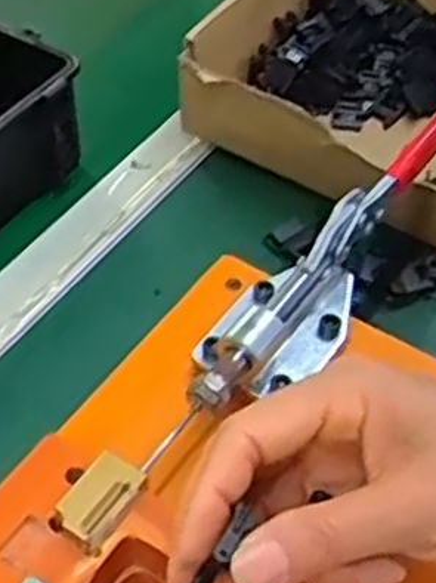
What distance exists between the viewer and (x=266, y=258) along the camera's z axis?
1.881ft

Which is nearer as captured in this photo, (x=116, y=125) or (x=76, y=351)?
(x=76, y=351)

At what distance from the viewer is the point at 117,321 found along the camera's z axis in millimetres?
551

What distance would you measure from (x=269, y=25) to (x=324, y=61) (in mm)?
45

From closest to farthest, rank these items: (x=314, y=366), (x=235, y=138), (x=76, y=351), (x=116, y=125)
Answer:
(x=314, y=366) < (x=76, y=351) < (x=235, y=138) < (x=116, y=125)

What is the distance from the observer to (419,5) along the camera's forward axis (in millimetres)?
693

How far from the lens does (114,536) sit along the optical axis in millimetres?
343

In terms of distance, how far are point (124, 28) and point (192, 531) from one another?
7.333 ft

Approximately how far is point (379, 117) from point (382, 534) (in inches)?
15.98

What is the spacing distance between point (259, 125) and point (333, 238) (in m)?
0.164

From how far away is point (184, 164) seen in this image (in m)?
0.620

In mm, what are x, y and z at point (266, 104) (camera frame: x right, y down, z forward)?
(28, -109, 560)

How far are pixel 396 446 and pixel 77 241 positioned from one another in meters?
0.307

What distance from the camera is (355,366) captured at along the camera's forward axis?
1.063 ft

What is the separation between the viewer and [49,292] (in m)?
0.548

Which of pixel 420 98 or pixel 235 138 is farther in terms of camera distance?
pixel 420 98

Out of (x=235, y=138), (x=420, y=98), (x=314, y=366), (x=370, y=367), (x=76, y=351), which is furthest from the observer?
(x=420, y=98)

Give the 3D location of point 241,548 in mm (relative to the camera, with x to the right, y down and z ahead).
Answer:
(7, 78, 295)

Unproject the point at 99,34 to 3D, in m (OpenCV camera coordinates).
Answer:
(-0.298, -0.647, 2.395)

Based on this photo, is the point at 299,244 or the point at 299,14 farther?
the point at 299,14

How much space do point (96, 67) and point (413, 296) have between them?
82.05 inches

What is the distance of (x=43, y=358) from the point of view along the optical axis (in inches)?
20.73

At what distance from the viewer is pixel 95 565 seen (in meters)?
0.338
